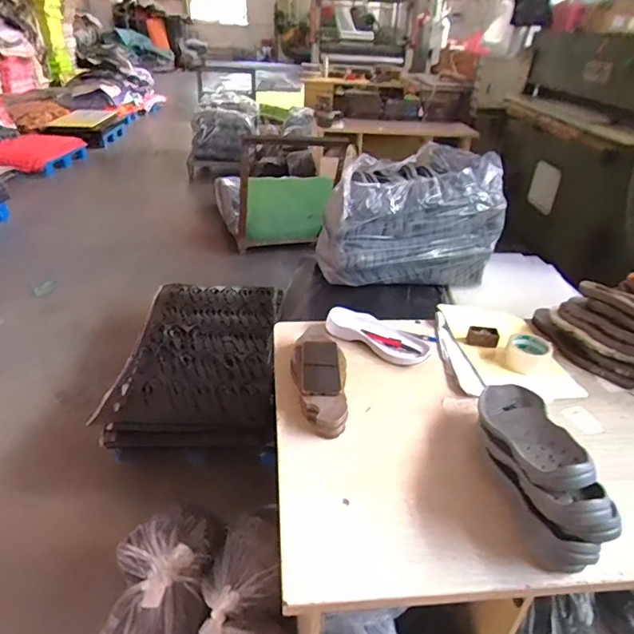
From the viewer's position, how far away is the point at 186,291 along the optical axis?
203.3cm

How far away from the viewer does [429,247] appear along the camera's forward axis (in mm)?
1662

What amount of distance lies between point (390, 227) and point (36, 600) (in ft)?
5.463

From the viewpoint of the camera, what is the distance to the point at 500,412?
32.35 inches

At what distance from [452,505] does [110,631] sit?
906 mm

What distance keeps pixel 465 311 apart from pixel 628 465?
0.480 meters

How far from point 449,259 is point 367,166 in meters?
0.446

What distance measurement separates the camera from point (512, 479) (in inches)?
27.49

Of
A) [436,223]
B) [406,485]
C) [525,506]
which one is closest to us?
[525,506]

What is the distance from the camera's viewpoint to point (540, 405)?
32.36 inches

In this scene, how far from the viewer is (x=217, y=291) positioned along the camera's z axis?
80.50 inches

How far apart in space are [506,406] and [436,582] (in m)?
0.334

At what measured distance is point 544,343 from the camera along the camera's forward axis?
1.005 m

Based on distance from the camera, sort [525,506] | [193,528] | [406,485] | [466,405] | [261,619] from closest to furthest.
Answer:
[525,506], [406,485], [466,405], [261,619], [193,528]

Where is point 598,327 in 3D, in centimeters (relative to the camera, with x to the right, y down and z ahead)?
(58.8, 2.3, 97.8)

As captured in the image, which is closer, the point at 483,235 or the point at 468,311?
the point at 468,311

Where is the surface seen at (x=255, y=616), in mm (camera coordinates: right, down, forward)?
(-138, 675, 1058)

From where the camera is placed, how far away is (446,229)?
161.6 centimetres

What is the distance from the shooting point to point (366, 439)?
85.6 cm

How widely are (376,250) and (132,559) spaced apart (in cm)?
119.2

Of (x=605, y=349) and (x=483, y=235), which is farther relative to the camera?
(x=483, y=235)

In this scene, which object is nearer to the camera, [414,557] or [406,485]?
[414,557]

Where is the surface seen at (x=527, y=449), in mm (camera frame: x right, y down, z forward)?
(314, 197, 699)
